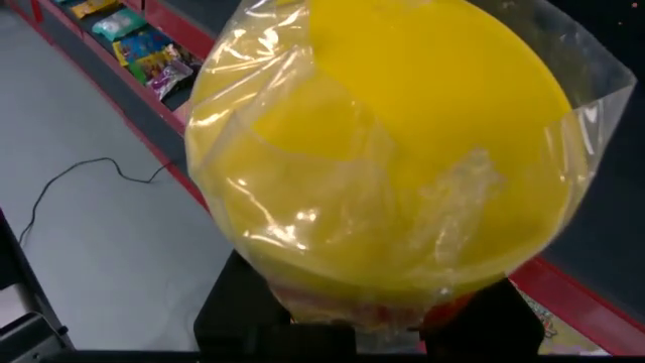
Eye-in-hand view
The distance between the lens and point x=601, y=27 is 15.9 in.
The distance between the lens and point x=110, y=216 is 52.8 in.
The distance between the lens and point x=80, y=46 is 62.1 in.
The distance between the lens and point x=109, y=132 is 60.8 in.
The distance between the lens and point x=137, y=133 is 59.0 in.
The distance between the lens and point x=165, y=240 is 50.0 in.
